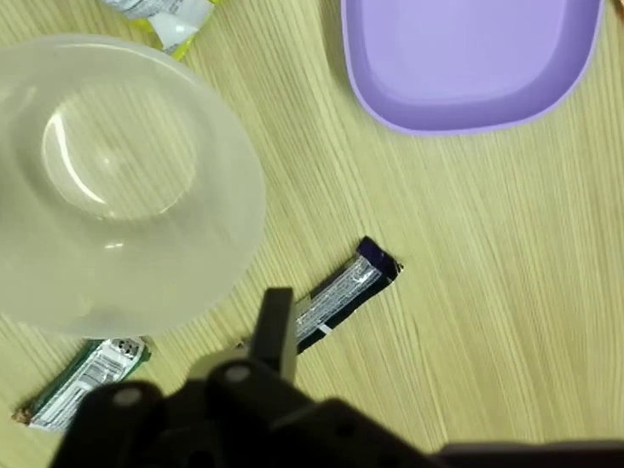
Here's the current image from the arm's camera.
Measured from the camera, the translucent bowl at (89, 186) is 47.0 centimeters away.
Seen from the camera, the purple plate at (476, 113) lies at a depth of 46.9 centimeters.
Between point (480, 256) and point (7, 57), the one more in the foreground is point (7, 57).
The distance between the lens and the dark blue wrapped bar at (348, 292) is 51.9 centimeters.
